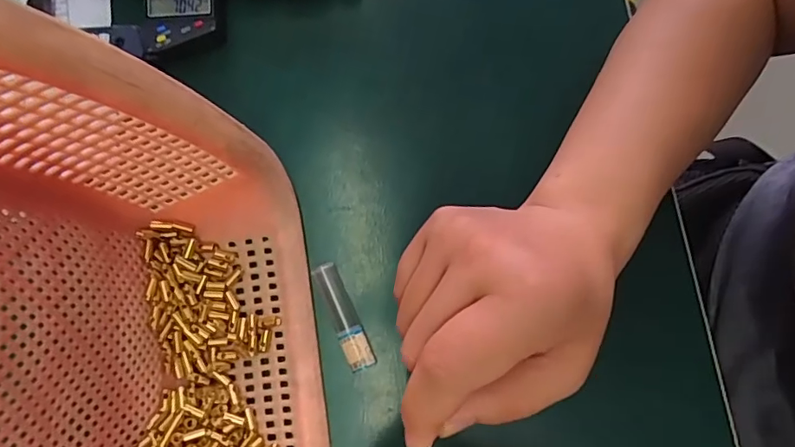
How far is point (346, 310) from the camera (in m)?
0.253
